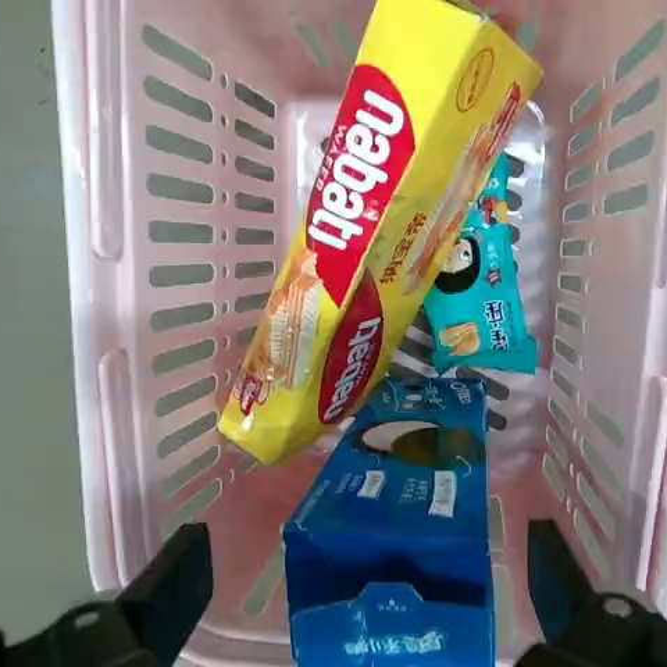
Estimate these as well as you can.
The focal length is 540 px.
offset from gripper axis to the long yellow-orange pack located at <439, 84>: 2 cm right and 13 cm up.
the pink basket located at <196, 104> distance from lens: 22 cm.
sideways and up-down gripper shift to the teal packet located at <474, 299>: 4 cm right and 6 cm up.
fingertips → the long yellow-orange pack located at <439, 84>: 14 cm.
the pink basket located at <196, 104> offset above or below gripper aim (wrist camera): 14 cm up.
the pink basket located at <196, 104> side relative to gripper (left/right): Left.
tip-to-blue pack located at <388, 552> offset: 0 cm right, 0 cm down and 1 cm back.
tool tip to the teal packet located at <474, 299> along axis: 12 cm.
